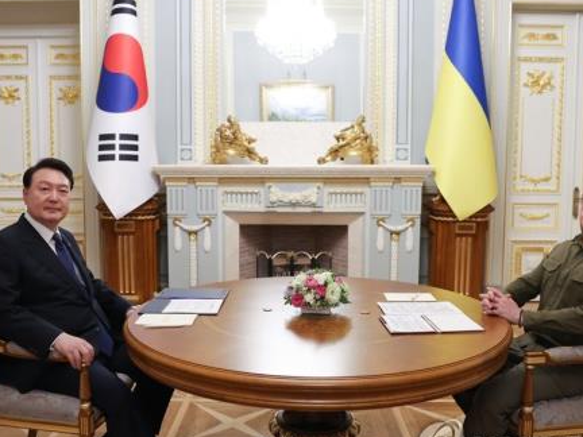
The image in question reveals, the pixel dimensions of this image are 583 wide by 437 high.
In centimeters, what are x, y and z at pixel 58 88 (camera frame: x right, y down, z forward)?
(-196, -110, 497)

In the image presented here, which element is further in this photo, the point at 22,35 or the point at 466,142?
the point at 22,35

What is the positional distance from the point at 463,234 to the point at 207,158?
201 cm

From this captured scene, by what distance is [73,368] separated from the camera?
5.81 feet

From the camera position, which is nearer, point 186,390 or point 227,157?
point 186,390

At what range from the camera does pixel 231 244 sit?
14.4ft

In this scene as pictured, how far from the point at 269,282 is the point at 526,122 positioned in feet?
10.2

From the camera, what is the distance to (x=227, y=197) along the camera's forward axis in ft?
14.1

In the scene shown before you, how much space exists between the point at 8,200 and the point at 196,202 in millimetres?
1953

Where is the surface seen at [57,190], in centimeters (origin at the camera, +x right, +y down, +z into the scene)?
(-76, -9, 190)

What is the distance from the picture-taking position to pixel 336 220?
14.2 ft

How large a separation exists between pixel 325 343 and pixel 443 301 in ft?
2.16

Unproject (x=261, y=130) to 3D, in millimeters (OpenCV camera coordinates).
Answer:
(-233, -683, 4502)

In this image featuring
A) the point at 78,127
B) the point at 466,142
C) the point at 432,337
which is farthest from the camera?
the point at 78,127

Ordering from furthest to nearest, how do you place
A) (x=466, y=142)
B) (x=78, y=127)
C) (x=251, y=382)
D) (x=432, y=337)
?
(x=78, y=127)
(x=466, y=142)
(x=432, y=337)
(x=251, y=382)

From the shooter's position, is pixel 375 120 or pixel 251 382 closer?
pixel 251 382

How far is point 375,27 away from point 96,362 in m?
3.40

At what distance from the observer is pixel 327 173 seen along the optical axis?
13.7 ft

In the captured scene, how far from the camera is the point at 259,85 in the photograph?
447 centimetres

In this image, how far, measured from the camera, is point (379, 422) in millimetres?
2533

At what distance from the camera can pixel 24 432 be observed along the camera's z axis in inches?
96.7

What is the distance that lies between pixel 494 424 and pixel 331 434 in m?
0.50

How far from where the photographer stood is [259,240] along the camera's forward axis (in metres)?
4.67
